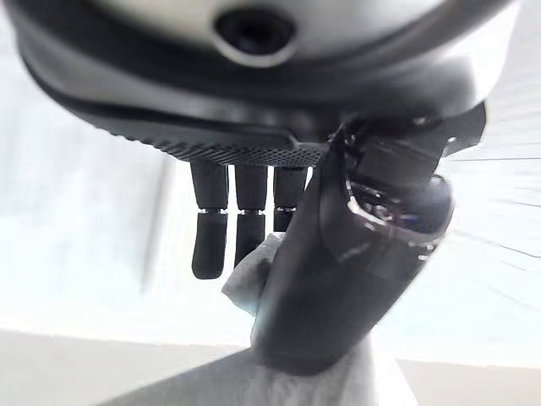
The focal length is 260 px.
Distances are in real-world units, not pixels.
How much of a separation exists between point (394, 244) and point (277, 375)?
61 millimetres

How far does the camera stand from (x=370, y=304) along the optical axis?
0.07 metres

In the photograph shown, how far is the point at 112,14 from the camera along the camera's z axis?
1.59 inches

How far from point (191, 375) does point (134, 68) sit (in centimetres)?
9.1

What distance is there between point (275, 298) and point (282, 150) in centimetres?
4.9

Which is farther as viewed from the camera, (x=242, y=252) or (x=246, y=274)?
(x=242, y=252)

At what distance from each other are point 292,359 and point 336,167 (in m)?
0.07

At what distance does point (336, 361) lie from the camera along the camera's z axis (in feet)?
0.29

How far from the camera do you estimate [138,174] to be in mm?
534

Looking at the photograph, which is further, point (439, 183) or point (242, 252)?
point (242, 252)

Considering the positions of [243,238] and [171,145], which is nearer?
[171,145]

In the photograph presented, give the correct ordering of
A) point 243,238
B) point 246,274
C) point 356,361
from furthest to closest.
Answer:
1. point 243,238
2. point 246,274
3. point 356,361

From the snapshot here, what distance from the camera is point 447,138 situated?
2.43 inches

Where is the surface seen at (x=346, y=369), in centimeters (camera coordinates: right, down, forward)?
(2.1, 5.2, 8.5)

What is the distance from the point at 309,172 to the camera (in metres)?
0.14

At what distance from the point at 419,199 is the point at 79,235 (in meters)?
0.65

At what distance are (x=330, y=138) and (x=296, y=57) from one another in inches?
0.94

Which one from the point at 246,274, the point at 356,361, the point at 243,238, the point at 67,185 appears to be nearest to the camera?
the point at 356,361

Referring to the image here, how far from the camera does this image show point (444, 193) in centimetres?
7.0

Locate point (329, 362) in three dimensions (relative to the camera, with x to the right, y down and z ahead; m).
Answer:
(0.016, 0.051, 0.088)

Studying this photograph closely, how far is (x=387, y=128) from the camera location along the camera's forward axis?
2.46 inches

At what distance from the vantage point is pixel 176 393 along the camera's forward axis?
80 millimetres

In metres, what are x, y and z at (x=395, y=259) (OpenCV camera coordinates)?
(0.029, 0.012, 0.066)
